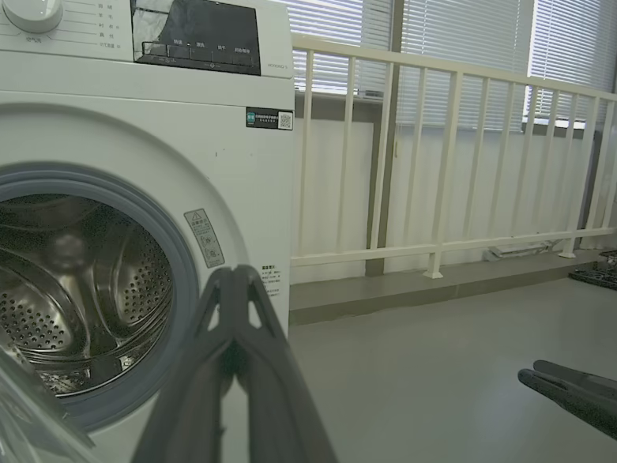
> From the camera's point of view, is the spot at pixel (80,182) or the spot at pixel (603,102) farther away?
spot at pixel (603,102)
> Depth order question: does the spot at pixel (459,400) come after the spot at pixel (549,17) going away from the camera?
No.
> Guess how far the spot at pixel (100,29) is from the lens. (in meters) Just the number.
0.35
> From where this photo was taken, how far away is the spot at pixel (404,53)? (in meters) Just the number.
1.23
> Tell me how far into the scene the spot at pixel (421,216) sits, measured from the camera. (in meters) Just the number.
1.53
